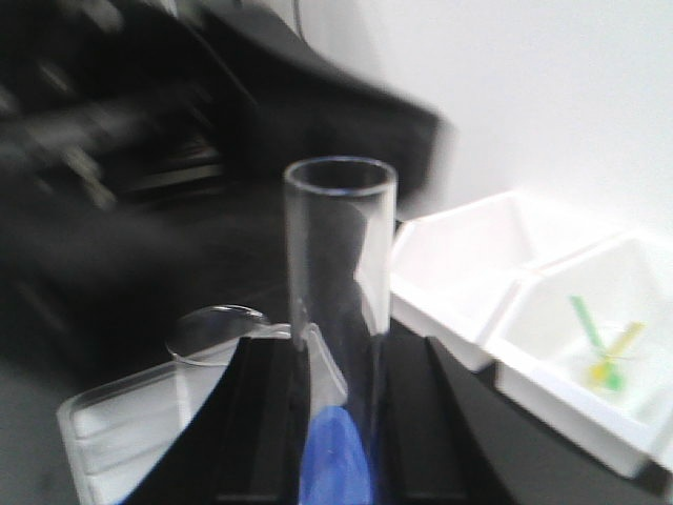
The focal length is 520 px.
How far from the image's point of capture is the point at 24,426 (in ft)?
1.545

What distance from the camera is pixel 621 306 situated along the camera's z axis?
1.896 ft

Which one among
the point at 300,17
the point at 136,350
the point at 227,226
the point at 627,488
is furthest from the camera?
the point at 300,17

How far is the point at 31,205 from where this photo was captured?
10.4 cm

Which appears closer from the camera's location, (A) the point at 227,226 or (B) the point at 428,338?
(B) the point at 428,338

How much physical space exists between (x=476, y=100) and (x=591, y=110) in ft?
0.539

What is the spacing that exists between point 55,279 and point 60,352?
0.549 m

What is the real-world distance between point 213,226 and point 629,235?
0.572 m

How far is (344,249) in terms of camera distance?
0.090 meters

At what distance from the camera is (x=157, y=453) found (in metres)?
0.440

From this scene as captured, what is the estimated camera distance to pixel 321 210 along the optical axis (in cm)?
8.8

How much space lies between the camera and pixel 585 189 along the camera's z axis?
2.026 feet

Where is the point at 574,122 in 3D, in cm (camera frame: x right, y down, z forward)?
(28.1, -13.3, 61.1)

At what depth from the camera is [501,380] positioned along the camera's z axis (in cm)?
47.9

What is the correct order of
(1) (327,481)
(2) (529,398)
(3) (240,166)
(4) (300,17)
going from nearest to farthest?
(1) (327,481), (3) (240,166), (2) (529,398), (4) (300,17)

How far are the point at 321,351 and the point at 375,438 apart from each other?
0.057ft

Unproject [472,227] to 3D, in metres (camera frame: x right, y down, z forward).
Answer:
(0.173, -0.010, 0.649)

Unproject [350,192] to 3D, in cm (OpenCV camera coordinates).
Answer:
(0.3, -0.8, 9.0)

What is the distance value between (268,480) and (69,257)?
5.7cm

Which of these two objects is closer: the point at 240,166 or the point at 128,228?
the point at 128,228

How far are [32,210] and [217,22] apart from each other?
86 millimetres

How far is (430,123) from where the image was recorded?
15.6 cm

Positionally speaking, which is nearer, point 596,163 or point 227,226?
point 227,226
